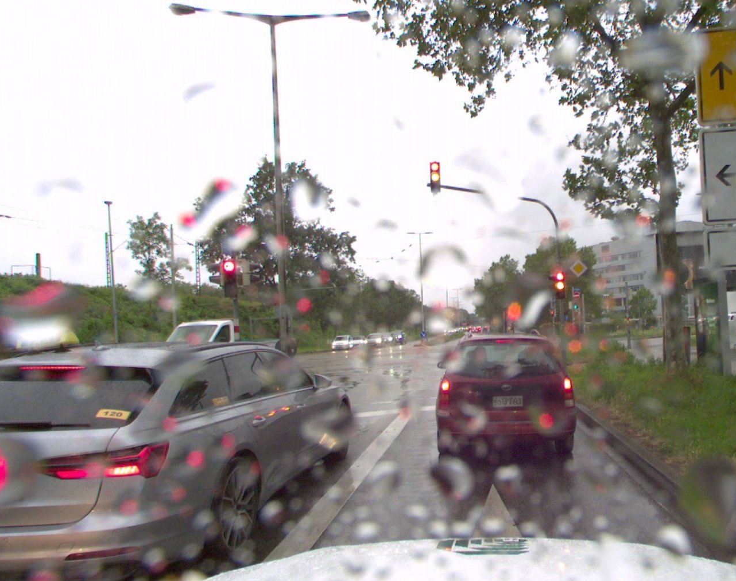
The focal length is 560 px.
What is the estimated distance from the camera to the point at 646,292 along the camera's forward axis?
262 inches

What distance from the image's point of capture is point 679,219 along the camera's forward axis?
6457 millimetres

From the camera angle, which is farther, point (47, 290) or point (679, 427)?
point (47, 290)

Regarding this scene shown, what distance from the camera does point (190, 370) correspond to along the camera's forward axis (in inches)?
151

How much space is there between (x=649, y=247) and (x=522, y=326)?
85.7 inches

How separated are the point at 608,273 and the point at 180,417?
17.9ft

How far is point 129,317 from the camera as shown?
48135 millimetres

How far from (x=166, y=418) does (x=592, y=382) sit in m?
9.54

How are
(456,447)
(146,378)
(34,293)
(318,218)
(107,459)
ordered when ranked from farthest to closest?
(318,218), (34,293), (456,447), (146,378), (107,459)

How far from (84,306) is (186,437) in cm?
4614

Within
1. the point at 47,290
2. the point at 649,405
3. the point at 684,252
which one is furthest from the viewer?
the point at 47,290

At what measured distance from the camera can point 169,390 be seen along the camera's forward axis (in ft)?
11.9

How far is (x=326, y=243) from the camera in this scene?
225ft

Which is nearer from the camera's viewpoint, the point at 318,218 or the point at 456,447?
the point at 456,447

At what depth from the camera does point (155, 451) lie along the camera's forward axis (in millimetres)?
3327

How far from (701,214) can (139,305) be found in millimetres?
52216

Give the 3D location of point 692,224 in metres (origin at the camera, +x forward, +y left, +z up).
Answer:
(6.37, -4.05, 0.83)

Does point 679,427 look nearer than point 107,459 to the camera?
No

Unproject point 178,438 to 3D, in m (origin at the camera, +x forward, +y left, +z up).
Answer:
(3.42, 1.04, -0.85)

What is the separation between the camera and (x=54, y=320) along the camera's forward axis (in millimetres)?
37814

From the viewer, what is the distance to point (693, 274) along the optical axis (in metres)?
6.37

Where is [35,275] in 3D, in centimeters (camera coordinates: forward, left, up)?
(4688, 2367, 93)

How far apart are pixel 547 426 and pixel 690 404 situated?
332 centimetres
